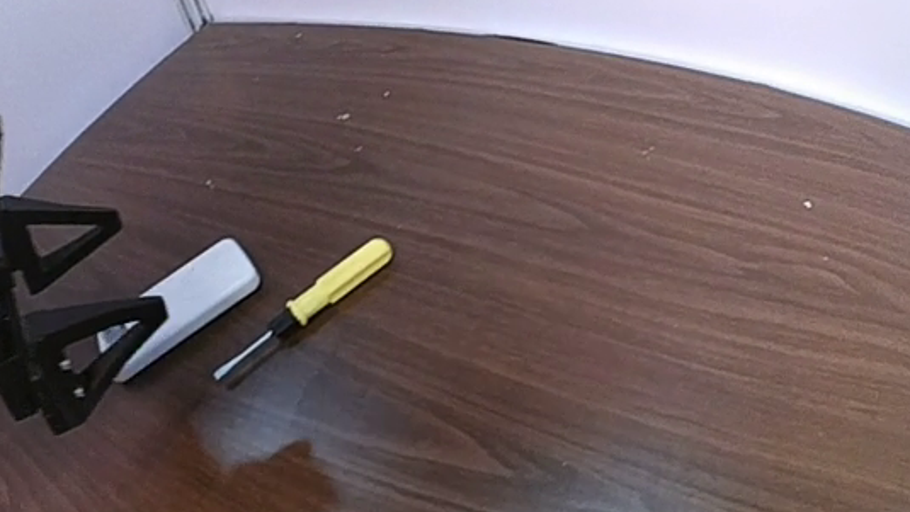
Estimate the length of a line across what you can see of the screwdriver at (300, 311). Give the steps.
Physical span ~ 14.9 cm
Opposite edges: (215, 379), (388, 243)
Span in the image = sqrt((388 - 215)**2 + (379 - 243)**2) = 220 px
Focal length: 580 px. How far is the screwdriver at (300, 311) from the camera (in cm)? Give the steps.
Depth = focal length * physical span / span in the image = 580 * 14.9 / 220 = 39.3 cm
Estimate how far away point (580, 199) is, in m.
0.420
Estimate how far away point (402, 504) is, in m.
0.298
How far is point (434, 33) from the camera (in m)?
0.614
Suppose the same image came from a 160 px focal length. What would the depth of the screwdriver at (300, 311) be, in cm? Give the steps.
Depth = focal length * physical span / span in the image = 160 * 14.9 / 220 = 10.8 cm
